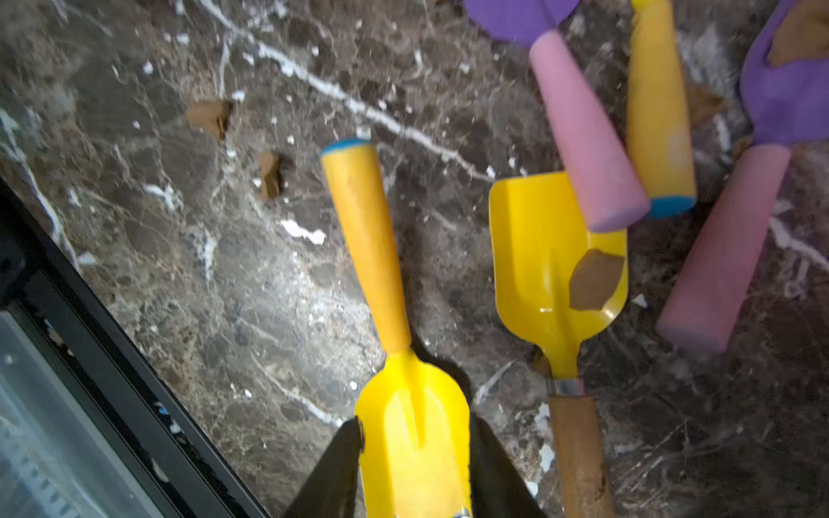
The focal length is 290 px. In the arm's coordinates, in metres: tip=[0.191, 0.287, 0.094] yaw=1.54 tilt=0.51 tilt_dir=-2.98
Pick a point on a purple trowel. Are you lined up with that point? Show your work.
Purple trowel: pixel (721, 263)
Spot straight below the gripper: (425, 366)
Error right in the picture: about 0.139 m
Error up in the picture: about 0.055 m
Picture right, in the arm's axes = (cos(yaw), sin(yaw)) = (cos(1.54), sin(1.54)) = (0.031, 1.000)
Picture up, in the arm's axes = (-sin(yaw), cos(yaw)) = (-1.000, 0.031)
Move = error right * picture right + error up * picture up = 0.139 * (0.031, 1.000) + 0.055 * (-1.000, 0.031) = (-0.051, 0.141) m
New position = tip + move = (0.191, 0.287) + (-0.051, 0.141) = (0.140, 0.428) m
Length of the move = sqrt((-0.051)^2 + 0.141^2) = 0.150 m
Lined up (within 0.02 m)? 0.150 >= 0.02, so no
